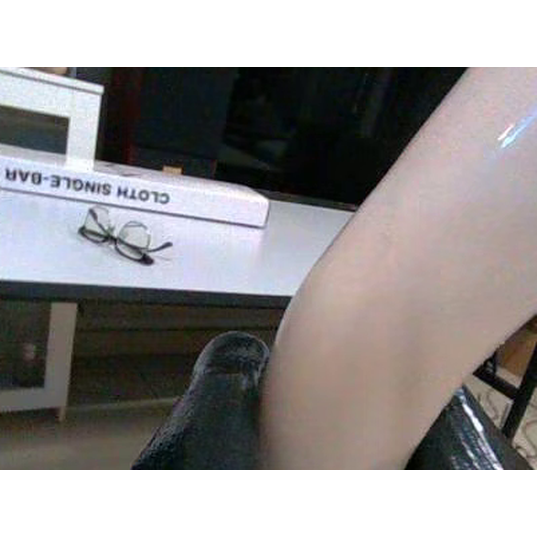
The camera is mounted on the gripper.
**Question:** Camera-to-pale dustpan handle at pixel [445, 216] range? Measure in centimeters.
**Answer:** 5.8 centimetres.

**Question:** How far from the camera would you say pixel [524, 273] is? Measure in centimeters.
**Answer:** 5.9 centimetres.

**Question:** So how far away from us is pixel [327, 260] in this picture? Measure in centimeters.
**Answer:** 6.5 centimetres.

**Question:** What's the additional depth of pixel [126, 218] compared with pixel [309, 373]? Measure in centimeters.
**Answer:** 74.5 centimetres.

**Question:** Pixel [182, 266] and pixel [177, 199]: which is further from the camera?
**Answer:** Pixel [177, 199].

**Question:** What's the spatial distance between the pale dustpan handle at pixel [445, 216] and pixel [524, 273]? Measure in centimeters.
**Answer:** 1.1 centimetres.

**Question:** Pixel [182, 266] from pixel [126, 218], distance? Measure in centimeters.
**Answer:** 20.7 centimetres.

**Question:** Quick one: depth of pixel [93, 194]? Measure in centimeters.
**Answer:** 84.7 centimetres.

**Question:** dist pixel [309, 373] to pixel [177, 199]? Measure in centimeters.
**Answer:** 85.3 centimetres.

